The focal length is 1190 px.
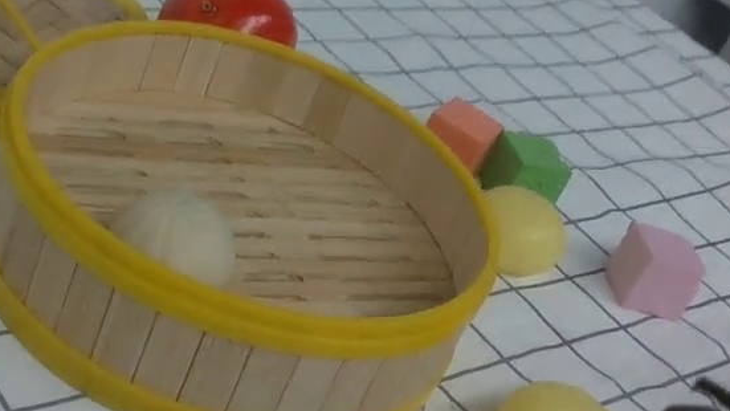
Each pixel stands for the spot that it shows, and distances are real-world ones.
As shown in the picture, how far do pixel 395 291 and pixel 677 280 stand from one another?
0.194 metres

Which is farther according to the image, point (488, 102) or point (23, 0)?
point (488, 102)

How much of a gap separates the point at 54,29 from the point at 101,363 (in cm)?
22.5

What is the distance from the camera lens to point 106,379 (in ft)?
1.445

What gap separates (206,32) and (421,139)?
4.50 inches

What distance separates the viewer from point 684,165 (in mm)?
834

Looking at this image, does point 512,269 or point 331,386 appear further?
point 512,269

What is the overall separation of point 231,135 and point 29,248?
6.06 inches

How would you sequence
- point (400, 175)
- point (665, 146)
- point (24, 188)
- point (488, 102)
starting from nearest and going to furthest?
point (24, 188) < point (400, 175) < point (488, 102) < point (665, 146)

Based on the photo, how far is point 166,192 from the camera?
1.500 ft

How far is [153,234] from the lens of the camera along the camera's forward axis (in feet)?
1.424

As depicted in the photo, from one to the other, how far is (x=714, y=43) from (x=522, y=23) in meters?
0.539

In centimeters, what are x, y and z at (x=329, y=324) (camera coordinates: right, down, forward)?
(-1.3, 4.3, 43.0)

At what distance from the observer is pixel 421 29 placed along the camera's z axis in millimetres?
849

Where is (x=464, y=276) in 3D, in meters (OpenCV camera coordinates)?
(0.043, 0.031, 0.521)

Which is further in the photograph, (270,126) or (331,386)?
(270,126)

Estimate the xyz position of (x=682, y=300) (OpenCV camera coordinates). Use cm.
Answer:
(16.7, 5.0, 64.8)

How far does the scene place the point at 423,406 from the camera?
512 millimetres

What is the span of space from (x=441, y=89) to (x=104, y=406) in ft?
1.293

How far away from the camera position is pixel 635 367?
60.8cm

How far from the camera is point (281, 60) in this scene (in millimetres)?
572

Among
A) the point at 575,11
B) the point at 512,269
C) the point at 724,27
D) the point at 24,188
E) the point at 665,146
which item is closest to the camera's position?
the point at 24,188

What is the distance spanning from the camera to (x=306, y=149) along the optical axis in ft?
1.923
